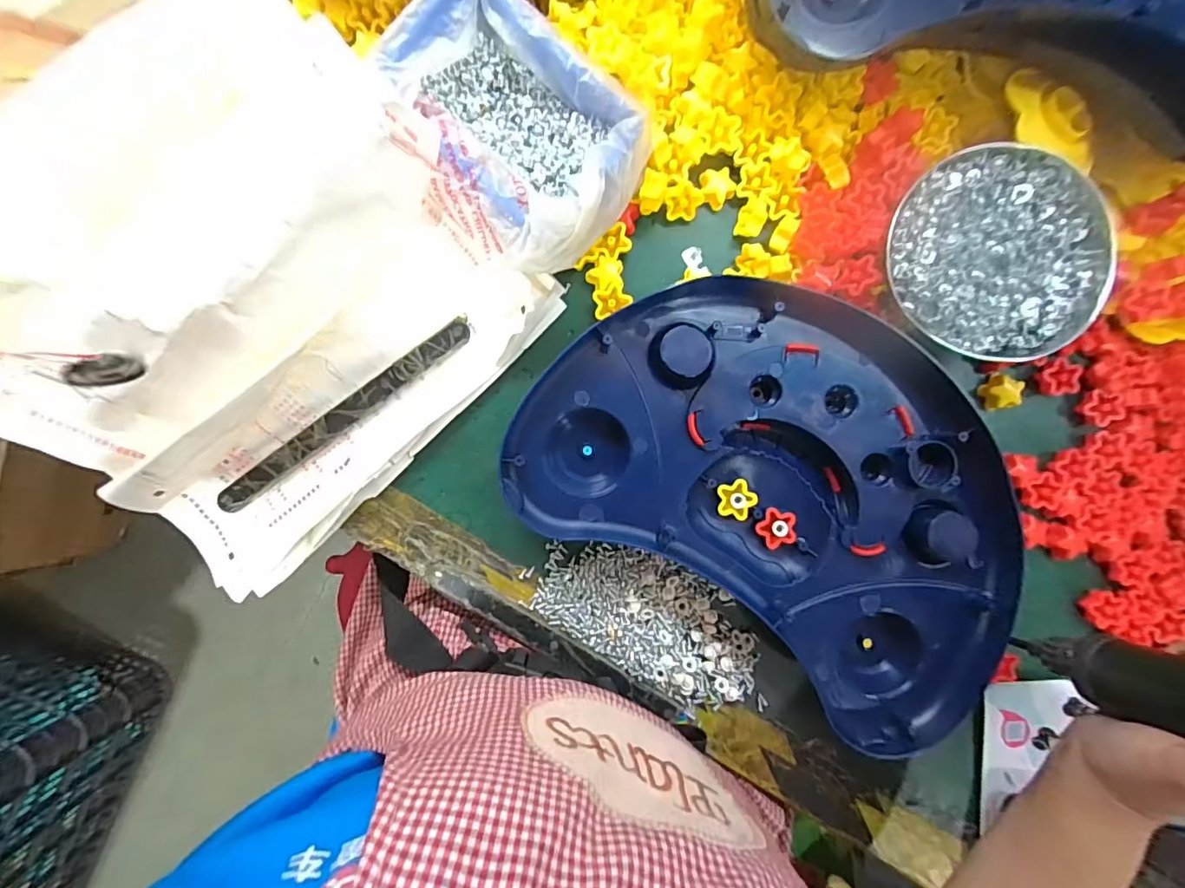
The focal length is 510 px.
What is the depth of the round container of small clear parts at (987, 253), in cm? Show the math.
Endpoints: (885, 253), (1118, 253)
Physical size ≈ 14.8 cm
Apparent size = 1118 - 885 = 233 px
Distance from the camera = focal length × physical size / apparent size = 510 × 14.8 / 233 = 32.4 cm
